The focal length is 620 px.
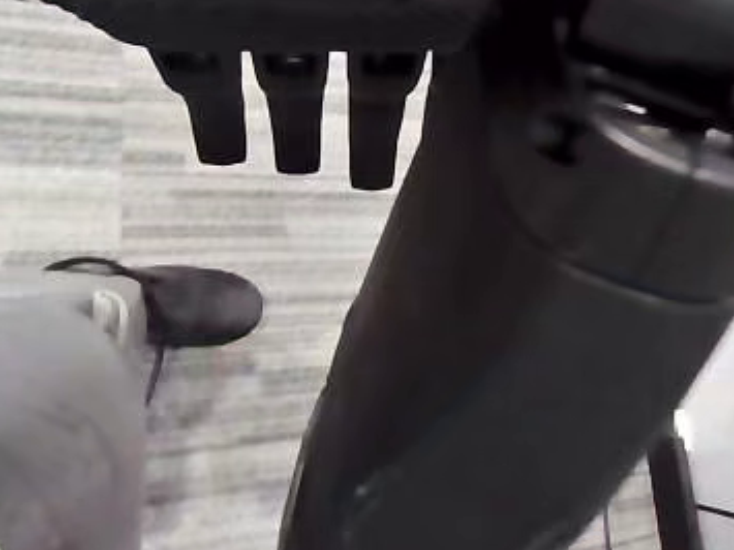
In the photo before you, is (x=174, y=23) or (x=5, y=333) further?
(x=5, y=333)

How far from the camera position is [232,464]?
58.0 centimetres

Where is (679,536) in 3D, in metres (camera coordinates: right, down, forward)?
(0.327, 0.273, 0.692)

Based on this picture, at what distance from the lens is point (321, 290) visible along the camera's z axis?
0.633 metres

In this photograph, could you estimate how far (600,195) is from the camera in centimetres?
6.3

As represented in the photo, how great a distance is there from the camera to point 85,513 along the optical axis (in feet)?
0.401

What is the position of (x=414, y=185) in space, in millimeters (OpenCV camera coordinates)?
(6, -12, 82)

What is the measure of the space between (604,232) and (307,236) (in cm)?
57.9

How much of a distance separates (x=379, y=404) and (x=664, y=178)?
53mm

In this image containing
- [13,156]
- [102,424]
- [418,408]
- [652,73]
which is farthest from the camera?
[13,156]

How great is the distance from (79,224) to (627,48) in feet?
1.888

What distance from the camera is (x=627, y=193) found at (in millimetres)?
62

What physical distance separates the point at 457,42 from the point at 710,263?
0.035 m

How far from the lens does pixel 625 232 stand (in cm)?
6.5

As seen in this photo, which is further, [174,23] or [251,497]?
[251,497]

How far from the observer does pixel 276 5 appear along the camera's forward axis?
6.3cm

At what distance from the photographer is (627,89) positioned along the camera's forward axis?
0.061 metres

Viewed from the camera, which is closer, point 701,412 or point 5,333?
point 5,333

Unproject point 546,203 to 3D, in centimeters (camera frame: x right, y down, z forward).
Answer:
(1.9, -0.8, 6.6)

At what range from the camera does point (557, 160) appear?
63mm

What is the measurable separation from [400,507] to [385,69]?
0.241 ft

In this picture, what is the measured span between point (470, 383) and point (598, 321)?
1.9cm

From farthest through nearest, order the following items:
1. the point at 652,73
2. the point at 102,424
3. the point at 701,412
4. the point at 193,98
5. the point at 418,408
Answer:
the point at 701,412
the point at 102,424
the point at 193,98
the point at 418,408
the point at 652,73
